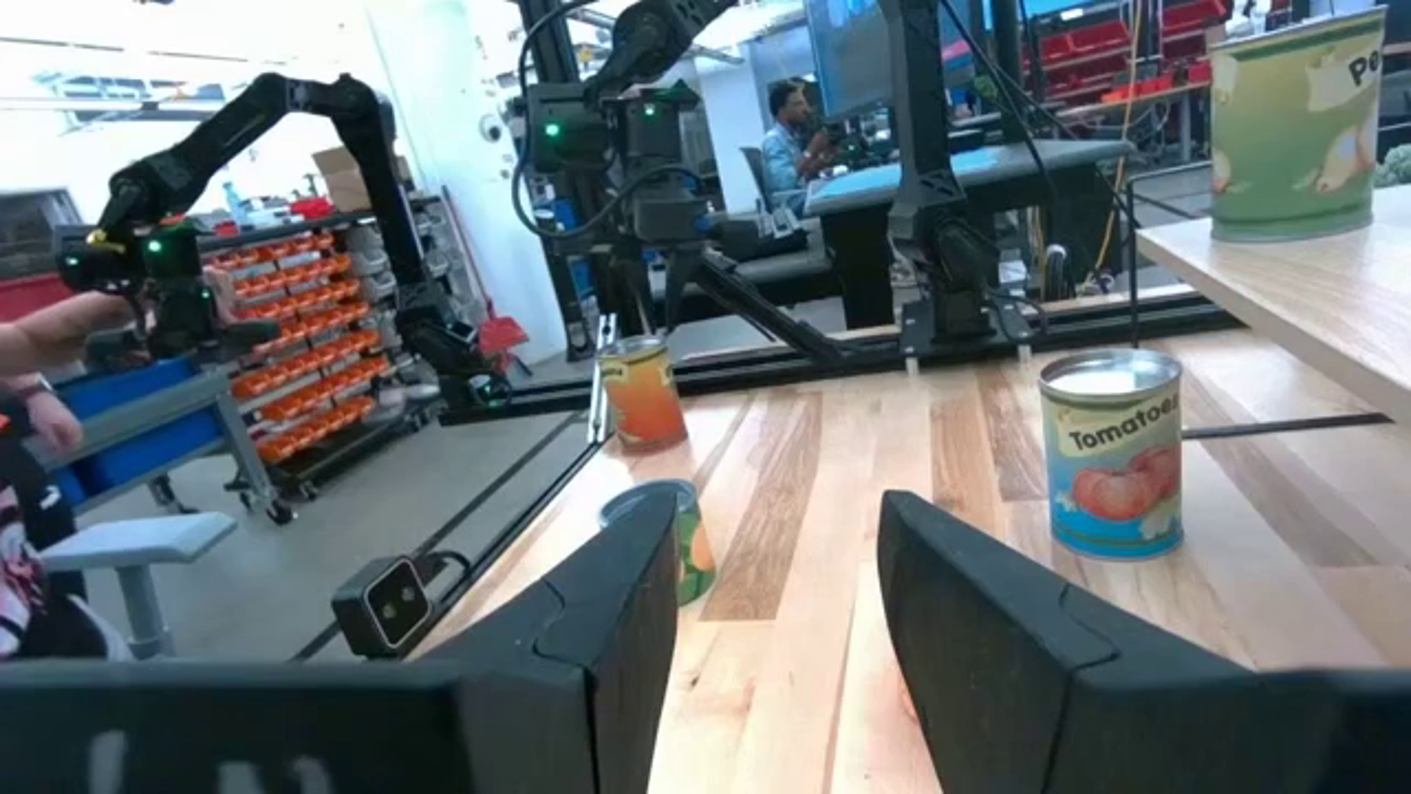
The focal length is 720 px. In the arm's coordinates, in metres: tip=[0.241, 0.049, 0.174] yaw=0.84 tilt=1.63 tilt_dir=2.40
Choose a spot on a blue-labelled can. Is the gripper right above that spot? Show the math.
Blue-labelled can: at (1110, 389)
Where the gripper would land: below the image
Error right in the image ≈ 0.173 m
Error up in the image ≈ 0.248 m
Image right, in the arm's axes = (cos(yaw), sin(yaw)) = (cos(0.84), sin(0.84)) = (0.667, 0.745)
Image up, in the arm's axes = (-sin(yaw), cos(yaw)) = (-0.745, 0.667)
Move = error right × image right + error up × image up = 0.173 × (0.667, 0.745) + 0.248 × (-0.745, 0.667) = (-0.069, 0.294) m
New position = tip + move = (0.241, 0.049) + (-0.069, 0.294) = (0.172, 0.343) m
Distance to move = √((-0.069)² + 0.294²) = 0.302 m
Lined up (within 0.02 m)? 0.302 ≥ 0.02, so no
